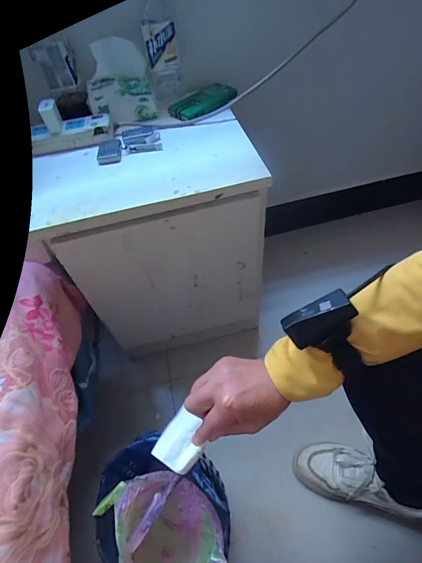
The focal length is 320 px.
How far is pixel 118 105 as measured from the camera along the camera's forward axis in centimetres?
59.4

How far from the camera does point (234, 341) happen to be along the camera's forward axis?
2.976 ft

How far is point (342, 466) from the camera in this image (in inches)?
24.59

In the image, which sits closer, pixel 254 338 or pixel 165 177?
pixel 165 177

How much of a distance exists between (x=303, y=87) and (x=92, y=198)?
0.471 metres

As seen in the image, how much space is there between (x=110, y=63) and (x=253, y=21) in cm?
26.9

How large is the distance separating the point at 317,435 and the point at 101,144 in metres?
0.726

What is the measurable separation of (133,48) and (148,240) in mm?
349

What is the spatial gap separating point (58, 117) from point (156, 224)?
10.63 inches

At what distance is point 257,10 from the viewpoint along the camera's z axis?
412 millimetres

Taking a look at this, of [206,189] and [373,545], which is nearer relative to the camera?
[206,189]

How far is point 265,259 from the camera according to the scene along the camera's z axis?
3.422ft

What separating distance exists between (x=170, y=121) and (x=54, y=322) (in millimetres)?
420

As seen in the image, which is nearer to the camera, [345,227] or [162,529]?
[162,529]

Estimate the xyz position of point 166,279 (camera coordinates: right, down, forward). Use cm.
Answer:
(-8.6, -0.4, 61.5)

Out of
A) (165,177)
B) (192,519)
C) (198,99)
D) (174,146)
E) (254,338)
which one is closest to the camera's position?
(192,519)

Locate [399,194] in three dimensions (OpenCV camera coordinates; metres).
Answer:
(0.660, -0.303, 1.120)

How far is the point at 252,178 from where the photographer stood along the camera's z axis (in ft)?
1.594

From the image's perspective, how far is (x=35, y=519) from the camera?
1.191 feet

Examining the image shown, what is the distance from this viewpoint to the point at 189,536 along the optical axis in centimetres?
41.1

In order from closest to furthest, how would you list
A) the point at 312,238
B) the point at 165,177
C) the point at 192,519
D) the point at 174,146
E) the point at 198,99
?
the point at 192,519 → the point at 165,177 → the point at 174,146 → the point at 198,99 → the point at 312,238

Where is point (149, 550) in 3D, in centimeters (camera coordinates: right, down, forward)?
(-7.7, 33.7, 40.1)

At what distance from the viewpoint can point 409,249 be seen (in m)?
1.089
